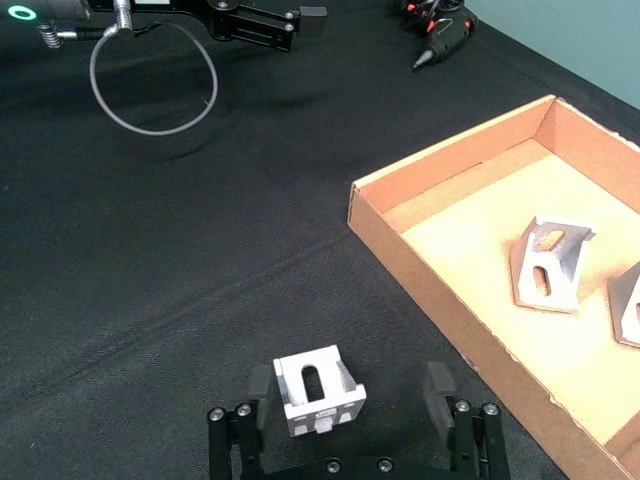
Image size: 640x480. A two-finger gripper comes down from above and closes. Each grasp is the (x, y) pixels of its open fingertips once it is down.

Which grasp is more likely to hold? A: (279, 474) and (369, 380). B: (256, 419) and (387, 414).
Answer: B

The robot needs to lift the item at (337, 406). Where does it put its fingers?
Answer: [[251, 435], [390, 404]]

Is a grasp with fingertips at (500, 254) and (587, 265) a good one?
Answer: Yes

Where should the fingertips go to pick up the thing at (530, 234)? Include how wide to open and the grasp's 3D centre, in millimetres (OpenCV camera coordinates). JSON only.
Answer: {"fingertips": [[500, 264], [593, 276]], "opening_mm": 57, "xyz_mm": [140, 18, 241]}

